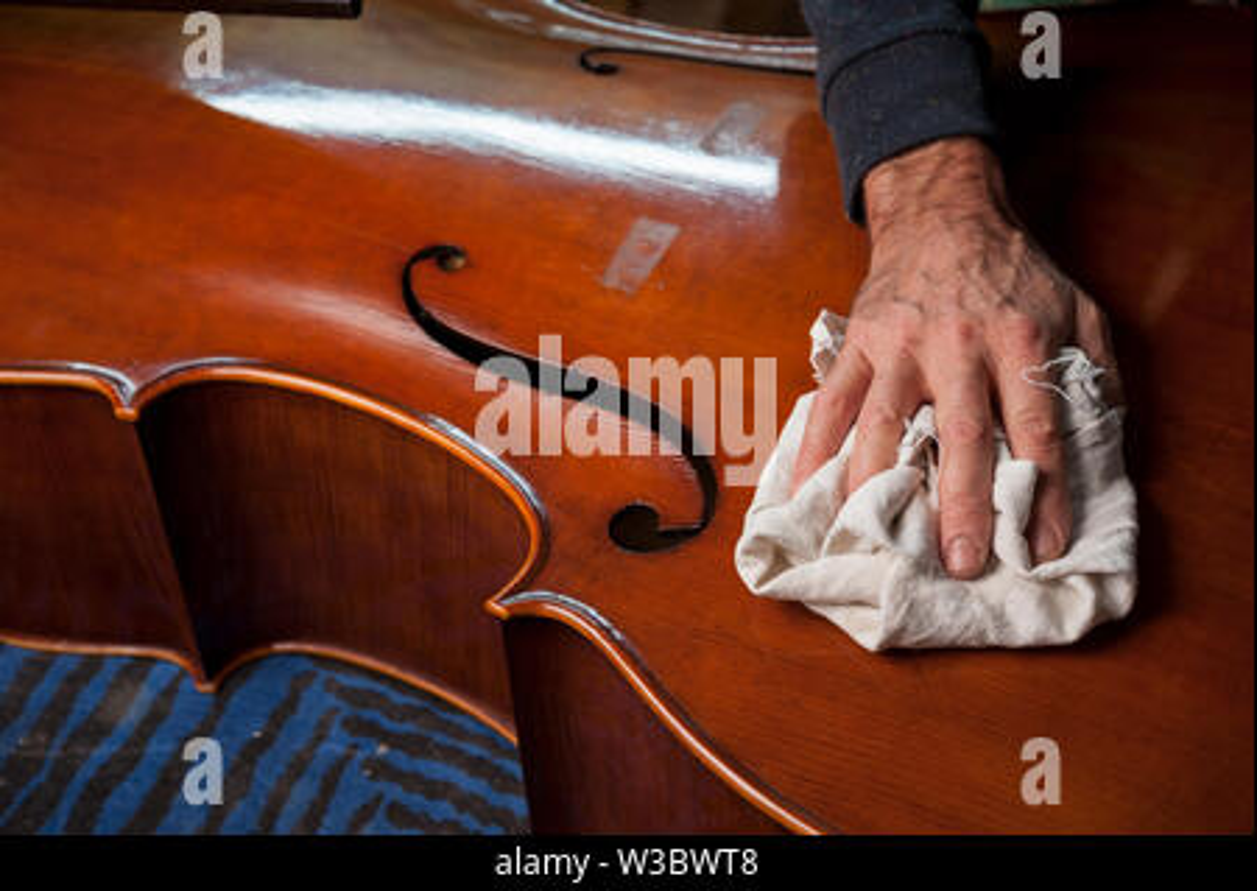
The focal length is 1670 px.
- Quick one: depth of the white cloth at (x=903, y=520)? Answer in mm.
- About 766 mm.
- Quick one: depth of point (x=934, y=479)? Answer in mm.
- About 787 mm.
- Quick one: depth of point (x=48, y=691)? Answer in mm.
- About 1133 mm.
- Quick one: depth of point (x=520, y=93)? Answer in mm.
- About 1102 mm.
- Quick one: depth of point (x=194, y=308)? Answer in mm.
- About 969 mm.
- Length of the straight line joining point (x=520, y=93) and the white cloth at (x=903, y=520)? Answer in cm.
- About 47.3 cm.
